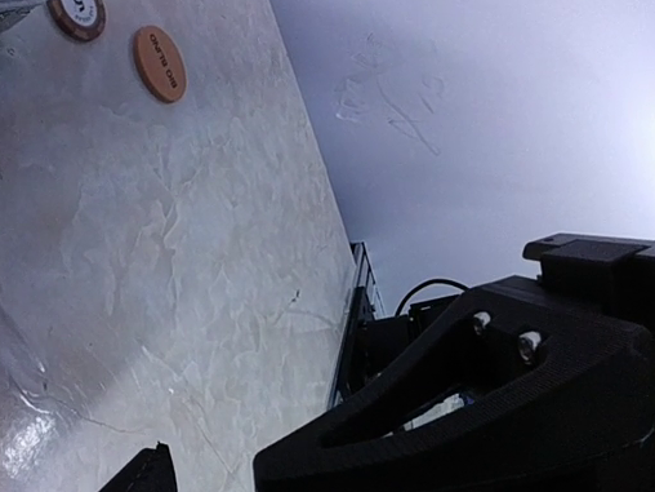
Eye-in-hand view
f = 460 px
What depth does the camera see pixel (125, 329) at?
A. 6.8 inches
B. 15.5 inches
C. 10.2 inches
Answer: A. 6.8 inches
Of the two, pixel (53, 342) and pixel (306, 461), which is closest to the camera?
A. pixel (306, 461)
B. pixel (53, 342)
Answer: A. pixel (306, 461)
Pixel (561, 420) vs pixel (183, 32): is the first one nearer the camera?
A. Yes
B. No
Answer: A. Yes
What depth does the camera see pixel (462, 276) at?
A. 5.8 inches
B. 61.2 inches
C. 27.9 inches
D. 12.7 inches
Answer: C. 27.9 inches
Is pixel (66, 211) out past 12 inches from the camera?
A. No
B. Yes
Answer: A. No
